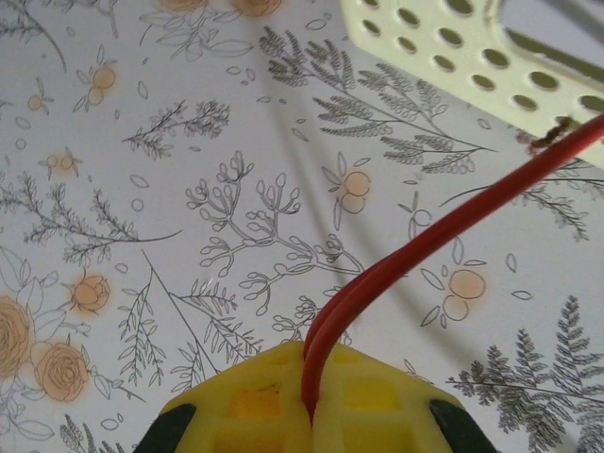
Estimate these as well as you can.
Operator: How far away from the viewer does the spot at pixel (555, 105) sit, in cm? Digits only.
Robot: 11
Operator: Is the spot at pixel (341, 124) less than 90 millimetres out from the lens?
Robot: no
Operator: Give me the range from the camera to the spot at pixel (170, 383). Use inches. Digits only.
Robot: 6
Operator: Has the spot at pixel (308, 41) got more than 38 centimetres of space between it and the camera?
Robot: no
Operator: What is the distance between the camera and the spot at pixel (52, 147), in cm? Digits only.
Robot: 19
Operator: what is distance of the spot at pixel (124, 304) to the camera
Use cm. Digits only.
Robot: 17
